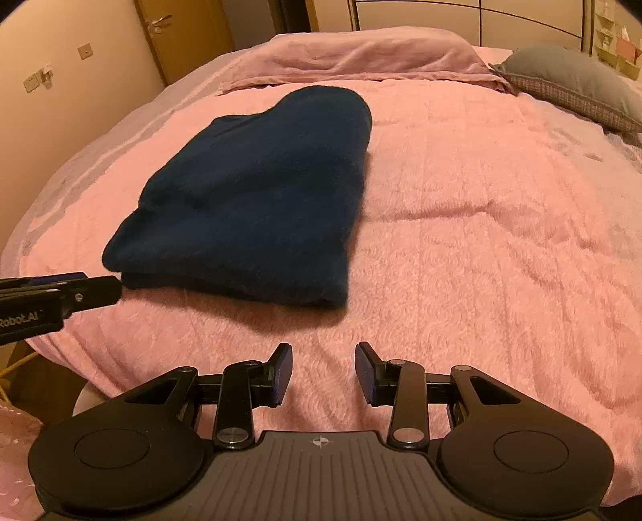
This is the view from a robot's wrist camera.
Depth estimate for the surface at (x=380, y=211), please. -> 27.9 centimeters.
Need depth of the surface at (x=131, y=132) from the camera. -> 59.4 centimeters.
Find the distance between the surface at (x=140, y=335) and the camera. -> 22.4 centimeters.
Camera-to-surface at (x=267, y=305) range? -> 22.9 centimeters.
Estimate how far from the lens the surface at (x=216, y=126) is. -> 34.8 centimeters.
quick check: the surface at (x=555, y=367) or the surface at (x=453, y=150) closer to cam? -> The surface at (x=555, y=367).
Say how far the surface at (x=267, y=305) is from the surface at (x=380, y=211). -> 14.1 centimeters.
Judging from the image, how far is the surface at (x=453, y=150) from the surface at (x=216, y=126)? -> 31.5 centimeters.
